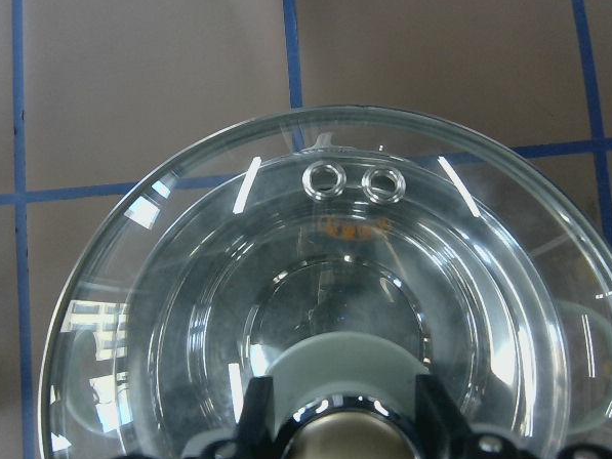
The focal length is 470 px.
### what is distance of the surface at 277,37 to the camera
0.400m.

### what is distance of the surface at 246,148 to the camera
0.222m.

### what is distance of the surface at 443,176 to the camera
0.229m.

